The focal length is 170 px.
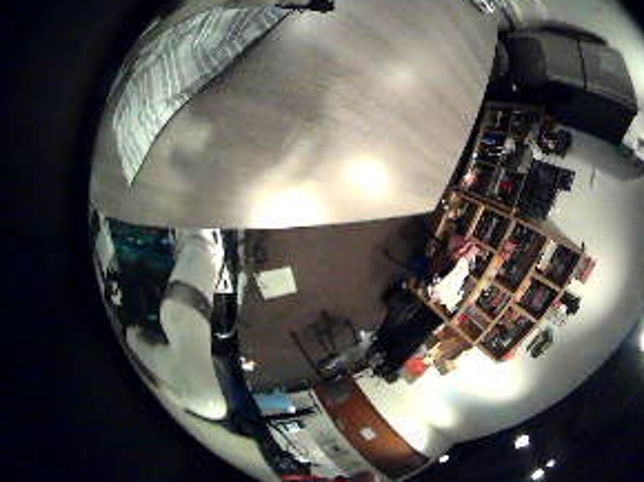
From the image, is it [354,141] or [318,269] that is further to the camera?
[318,269]

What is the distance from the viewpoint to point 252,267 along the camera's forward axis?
985 mm

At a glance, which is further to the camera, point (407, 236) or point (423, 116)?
point (407, 236)

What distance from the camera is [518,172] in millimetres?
812

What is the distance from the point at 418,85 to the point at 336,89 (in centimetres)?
17.1

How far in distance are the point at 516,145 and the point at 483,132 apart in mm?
450

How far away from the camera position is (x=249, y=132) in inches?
7.90

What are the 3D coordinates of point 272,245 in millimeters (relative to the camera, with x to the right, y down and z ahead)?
(-356, 37, 1247)

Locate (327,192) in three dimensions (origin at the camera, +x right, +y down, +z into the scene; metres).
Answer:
(0.007, -0.081, 0.279)

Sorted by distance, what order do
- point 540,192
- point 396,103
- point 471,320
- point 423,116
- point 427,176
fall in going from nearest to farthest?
point 396,103 → point 423,116 → point 427,176 → point 540,192 → point 471,320

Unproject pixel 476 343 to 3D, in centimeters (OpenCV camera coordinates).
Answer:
(154.8, 132.4, 123.6)

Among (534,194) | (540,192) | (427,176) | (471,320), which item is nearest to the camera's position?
(427,176)

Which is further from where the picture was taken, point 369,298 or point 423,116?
point 369,298

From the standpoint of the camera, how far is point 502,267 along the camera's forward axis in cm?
108.5

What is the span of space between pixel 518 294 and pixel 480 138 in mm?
1752

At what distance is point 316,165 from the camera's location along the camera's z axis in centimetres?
24.8

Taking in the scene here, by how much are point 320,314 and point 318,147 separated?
6.122 ft

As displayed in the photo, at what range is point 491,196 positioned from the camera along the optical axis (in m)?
1.083

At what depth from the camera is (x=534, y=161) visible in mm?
537

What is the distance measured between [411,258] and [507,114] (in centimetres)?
215.0

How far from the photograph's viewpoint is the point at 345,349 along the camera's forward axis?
158.4 cm

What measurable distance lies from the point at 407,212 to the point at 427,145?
16.6 cm

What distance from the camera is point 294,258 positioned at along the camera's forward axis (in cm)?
136.2
